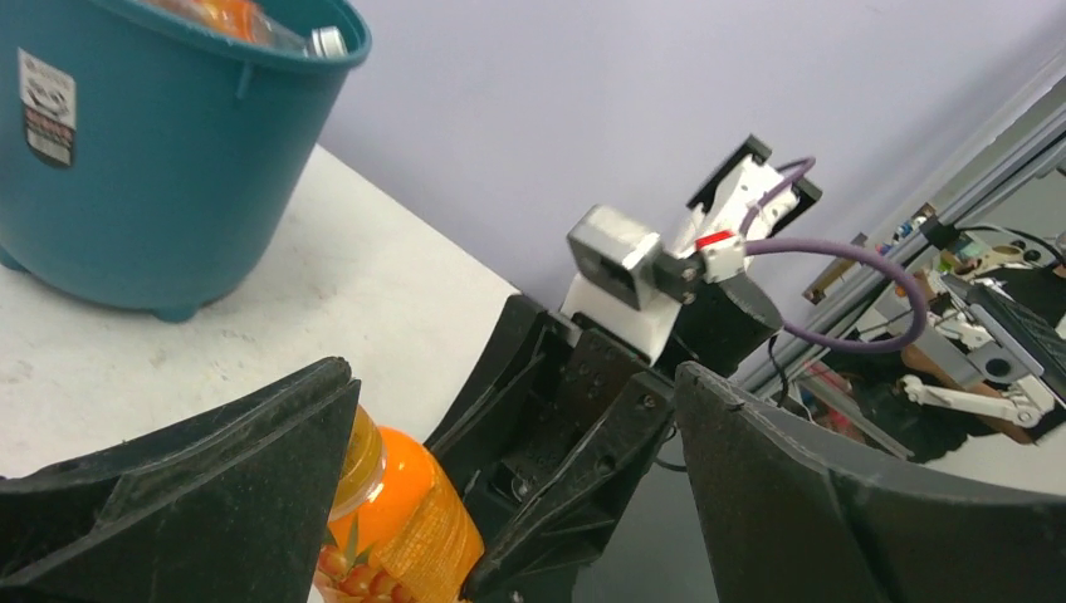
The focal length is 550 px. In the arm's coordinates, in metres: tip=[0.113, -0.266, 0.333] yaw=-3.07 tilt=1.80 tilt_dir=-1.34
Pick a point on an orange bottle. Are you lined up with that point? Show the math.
Orange bottle: at (401, 549)
Going straight down, the gripper lands at: (399, 505)
Offset right in the image ≈ 0.007 m
Offset up in the image ≈ -0.008 m
Image right, in the arm's axes = (cos(yaw), sin(yaw)) = (cos(-3.07), sin(-3.07)) = (-0.997, -0.072)
Image up, in the arm's axes = (-sin(yaw), cos(yaw)) = (0.072, -0.997)
Move = offset right × image right + offset up × image up = 0.007 × (-0.997, -0.072) + (-0.008) × (0.072, -0.997) = (-0.008, 0.007) m
Goal = tip + move = (0.113, -0.266) + (-0.008, 0.007) = (0.105, -0.259) m
Length of the move = √((-0.008)² + 0.007²) = 0.011 m
Lined up (within 0.02 m)? 0.011 < 0.02, so yes
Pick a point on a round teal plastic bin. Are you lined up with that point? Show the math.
Round teal plastic bin: at (165, 116)
Going straight down, the gripper lands at: (399, 505)
Offset right in the image ≈ -0.190 m
Offset up in the image ≈ 0.216 m
Image right, in the arm's axes = (cos(yaw), sin(yaw)) = (cos(-3.07), sin(-3.07)) = (-0.997, -0.072)
Image up, in the arm's axes = (-sin(yaw), cos(yaw)) = (0.072, -0.997)
Move = offset right × image right + offset up × image up = -0.190 × (-0.997, -0.072) + 0.216 × (0.072, -0.997) = (0.205, -0.202) m
Goal = tip + move = (0.113, -0.266) + (0.205, -0.202) = (0.318, -0.468) m
Length of the move = √(0.205² + (-0.202)²) = 0.288 m
Lined up (within 0.02 m)? 0.288 ≥ 0.02, so no
